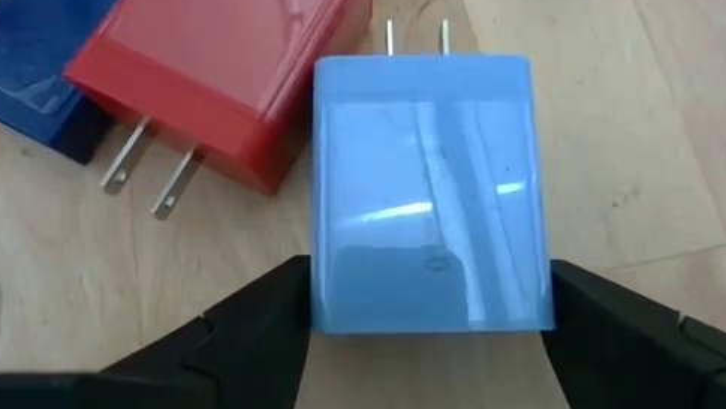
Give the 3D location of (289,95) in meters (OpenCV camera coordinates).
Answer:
(-0.014, -0.022, 0.095)

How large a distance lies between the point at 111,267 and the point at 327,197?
0.191 feet

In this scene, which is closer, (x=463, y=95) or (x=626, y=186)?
(x=463, y=95)

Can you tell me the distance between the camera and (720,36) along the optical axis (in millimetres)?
127

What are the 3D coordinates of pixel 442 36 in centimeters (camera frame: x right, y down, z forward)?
(2.1, -4.4, 12.6)

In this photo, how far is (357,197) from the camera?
0.091 meters

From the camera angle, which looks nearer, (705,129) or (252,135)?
(252,135)

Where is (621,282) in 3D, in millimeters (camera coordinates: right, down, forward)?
(60, 18, 111)

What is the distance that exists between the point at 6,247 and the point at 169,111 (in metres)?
0.058

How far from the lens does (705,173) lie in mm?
117

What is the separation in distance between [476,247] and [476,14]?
73 mm

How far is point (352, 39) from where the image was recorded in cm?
11.6

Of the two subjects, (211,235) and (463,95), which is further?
(211,235)

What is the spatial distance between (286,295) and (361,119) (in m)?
0.036

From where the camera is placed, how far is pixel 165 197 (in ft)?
0.384

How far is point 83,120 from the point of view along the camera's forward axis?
111 millimetres

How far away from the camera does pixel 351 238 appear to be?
8.9 cm

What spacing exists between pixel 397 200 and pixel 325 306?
23 millimetres

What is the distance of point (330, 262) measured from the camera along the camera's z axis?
0.088m

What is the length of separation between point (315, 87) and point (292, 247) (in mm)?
39

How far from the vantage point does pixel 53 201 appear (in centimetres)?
11.8
